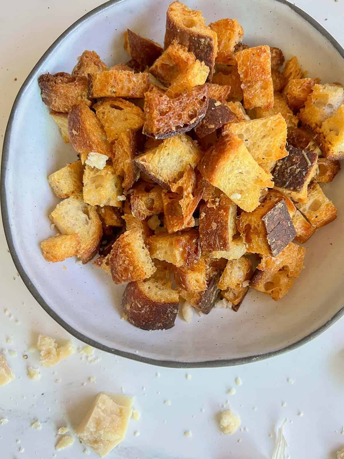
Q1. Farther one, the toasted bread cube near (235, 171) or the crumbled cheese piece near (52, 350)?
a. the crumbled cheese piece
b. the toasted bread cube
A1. a. the crumbled cheese piece

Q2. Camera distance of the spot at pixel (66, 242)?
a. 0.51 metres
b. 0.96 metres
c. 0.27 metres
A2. c. 0.27 metres

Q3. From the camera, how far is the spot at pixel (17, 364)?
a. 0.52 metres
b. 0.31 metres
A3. b. 0.31 metres

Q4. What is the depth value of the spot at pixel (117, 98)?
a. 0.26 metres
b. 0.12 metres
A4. a. 0.26 metres

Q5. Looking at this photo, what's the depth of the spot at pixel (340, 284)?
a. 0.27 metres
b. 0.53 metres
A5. a. 0.27 metres

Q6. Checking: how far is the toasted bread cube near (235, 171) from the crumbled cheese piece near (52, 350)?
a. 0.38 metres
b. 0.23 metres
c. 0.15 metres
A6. c. 0.15 metres

